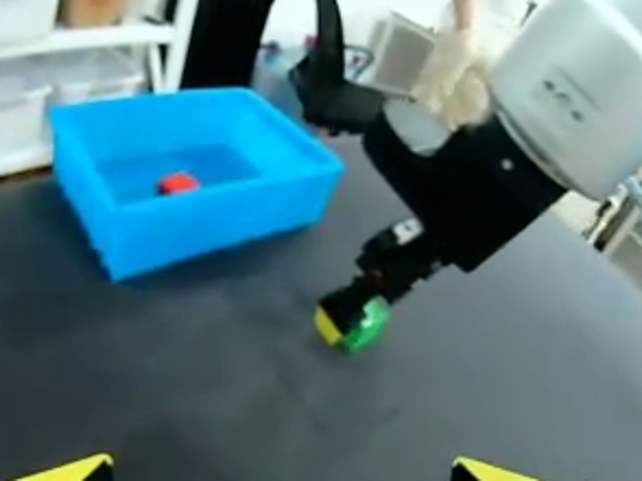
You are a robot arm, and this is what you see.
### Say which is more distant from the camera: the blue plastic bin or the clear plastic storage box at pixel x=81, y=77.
the clear plastic storage box

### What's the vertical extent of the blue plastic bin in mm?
68 millimetres

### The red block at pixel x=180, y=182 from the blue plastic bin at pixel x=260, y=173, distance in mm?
125 millimetres

